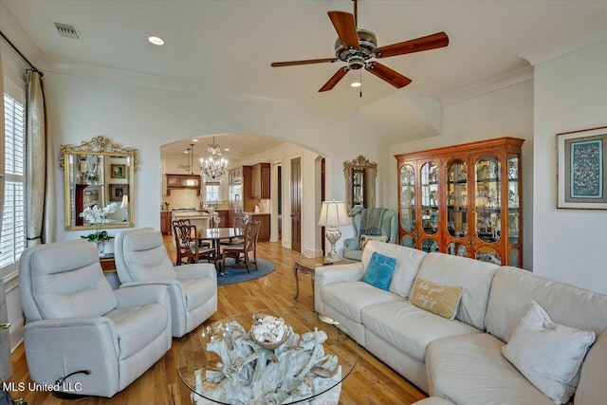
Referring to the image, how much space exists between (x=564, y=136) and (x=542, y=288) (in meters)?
2.12

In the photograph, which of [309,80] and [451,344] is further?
[309,80]

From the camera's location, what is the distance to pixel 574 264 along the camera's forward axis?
3.18 metres

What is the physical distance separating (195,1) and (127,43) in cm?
120

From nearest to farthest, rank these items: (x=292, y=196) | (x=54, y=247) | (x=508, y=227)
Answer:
(x=54, y=247) < (x=508, y=227) < (x=292, y=196)

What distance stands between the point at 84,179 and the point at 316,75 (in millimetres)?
3193

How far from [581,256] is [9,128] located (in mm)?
5697

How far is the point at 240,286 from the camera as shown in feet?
16.1

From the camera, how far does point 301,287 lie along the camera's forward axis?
4.80 m

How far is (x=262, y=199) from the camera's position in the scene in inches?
383

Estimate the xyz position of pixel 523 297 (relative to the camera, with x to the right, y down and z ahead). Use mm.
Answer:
(1435, 620, 2037)

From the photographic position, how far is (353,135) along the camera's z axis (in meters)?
5.83

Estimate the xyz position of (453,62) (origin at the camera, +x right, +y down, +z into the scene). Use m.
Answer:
(1.78, -1.66, 3.69)

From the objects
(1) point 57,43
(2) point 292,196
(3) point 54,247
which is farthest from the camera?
(2) point 292,196

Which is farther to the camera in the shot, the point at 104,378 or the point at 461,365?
the point at 104,378

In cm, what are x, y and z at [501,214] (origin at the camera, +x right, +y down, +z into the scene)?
(254, 16, 400)

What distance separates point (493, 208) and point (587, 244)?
1137 millimetres

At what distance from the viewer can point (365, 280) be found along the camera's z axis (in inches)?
133

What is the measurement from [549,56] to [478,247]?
7.75 feet

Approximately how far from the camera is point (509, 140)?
12.8 ft

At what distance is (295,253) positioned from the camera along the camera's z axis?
25.0 ft

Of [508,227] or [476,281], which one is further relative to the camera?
[508,227]

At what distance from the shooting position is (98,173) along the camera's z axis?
13.0 feet
